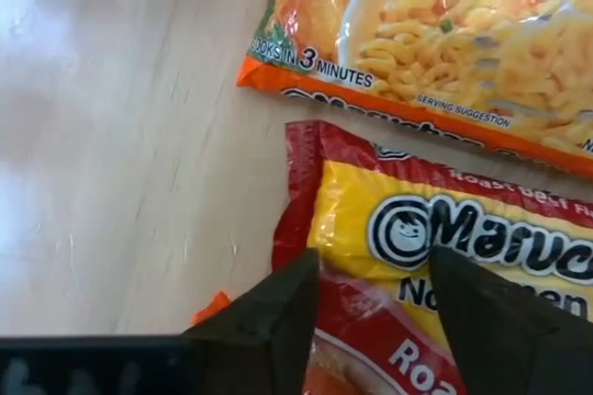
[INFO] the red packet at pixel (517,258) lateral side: right
